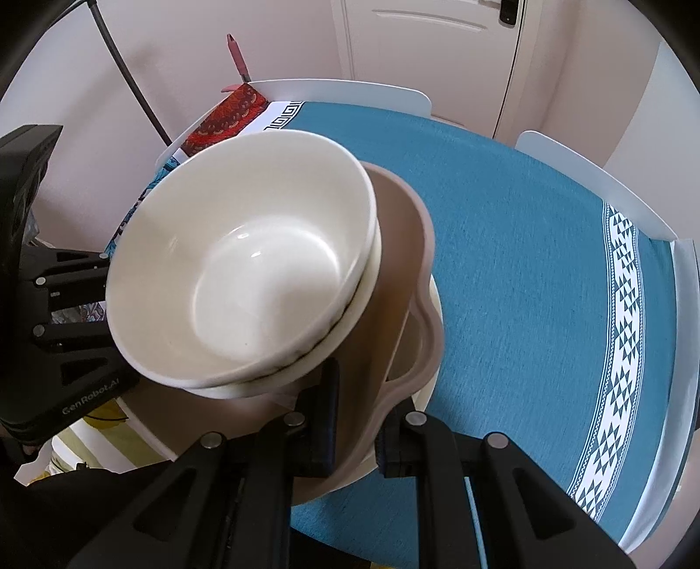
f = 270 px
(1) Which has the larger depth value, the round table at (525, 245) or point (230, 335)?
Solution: round table at (525, 245)
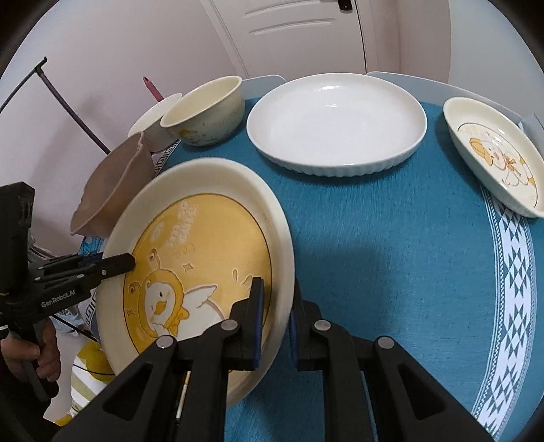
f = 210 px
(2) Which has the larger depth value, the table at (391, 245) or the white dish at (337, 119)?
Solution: white dish
